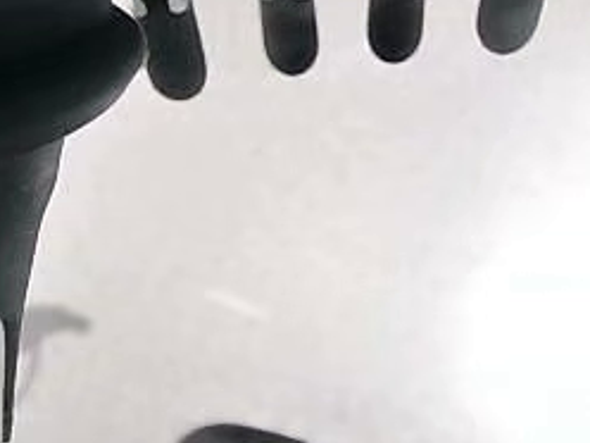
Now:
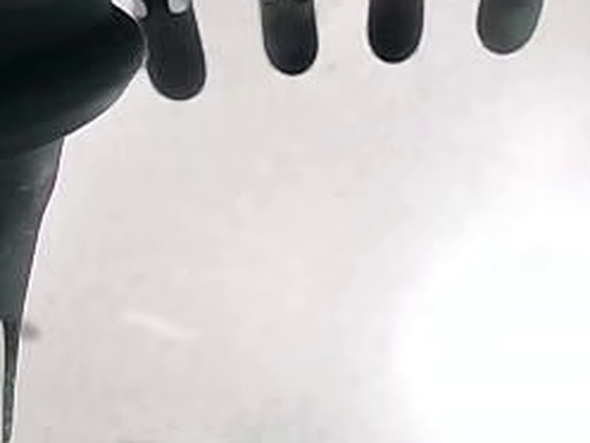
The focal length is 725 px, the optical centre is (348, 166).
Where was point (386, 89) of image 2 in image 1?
[459, 63]
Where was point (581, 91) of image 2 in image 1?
out of view
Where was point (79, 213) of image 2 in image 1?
[160, 197]
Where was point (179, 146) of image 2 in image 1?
[254, 128]
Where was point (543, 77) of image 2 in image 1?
out of view
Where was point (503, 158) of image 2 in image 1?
[582, 129]
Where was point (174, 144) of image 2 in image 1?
[249, 126]
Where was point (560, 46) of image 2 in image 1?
out of view
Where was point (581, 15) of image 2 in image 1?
out of view
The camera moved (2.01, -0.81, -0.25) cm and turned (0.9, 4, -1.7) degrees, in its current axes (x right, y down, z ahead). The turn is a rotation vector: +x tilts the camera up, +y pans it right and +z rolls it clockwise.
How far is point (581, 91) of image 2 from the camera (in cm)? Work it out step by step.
Match in image 1: out of view, so can't triangulate
Depth by eye ~ 60.1 cm
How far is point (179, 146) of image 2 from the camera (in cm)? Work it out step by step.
Match in image 1: (254, 128)
Lens distortion: small
Without the rotation = (254, 128) rotated by (-0.9, -4, 1.7) degrees = (203, 135)
Shift in x = 203 - 179 = 24 px
Pixels from centre = 203 - 348 = -145 px
Depth = (focal length * move right - pixels from centre * move ahead) / shift = (725 * 2.01 - (-145) * (-0.25)) / 24 = (1457.25 - 36.25) / 24 = 1421 / 24 = 59.2 cm
